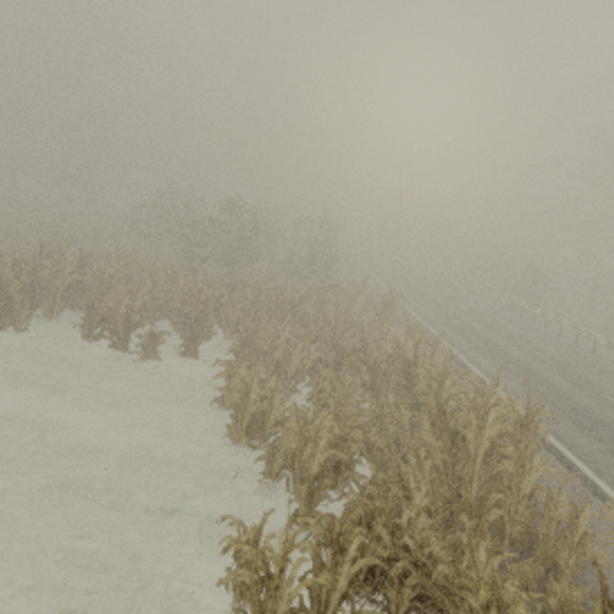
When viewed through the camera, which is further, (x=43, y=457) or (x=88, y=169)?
(x=88, y=169)

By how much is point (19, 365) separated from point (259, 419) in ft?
22.5

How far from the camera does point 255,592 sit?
295 inches

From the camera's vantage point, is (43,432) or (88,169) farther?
(88,169)

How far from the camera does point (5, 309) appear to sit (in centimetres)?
1903

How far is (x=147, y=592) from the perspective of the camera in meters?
9.56

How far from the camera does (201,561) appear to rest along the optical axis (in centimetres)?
1044

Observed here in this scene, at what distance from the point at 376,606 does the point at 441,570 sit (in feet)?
2.97

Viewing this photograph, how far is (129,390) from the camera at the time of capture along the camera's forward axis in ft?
58.1

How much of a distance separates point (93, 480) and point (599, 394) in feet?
46.7

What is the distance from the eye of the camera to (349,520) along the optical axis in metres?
7.93

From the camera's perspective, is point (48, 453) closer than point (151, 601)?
No

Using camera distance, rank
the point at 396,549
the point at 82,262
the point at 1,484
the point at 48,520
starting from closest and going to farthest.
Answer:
1. the point at 396,549
2. the point at 48,520
3. the point at 1,484
4. the point at 82,262

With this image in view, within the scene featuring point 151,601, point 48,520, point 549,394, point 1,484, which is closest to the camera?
point 151,601

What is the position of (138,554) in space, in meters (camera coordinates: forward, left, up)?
(10.45, 2.15, -3.31)

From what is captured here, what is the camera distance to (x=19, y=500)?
38.2ft

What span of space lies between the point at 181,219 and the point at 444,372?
32.8m

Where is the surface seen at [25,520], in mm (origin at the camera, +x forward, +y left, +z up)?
(11045, 3745, -2940)

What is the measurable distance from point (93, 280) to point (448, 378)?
12302 millimetres
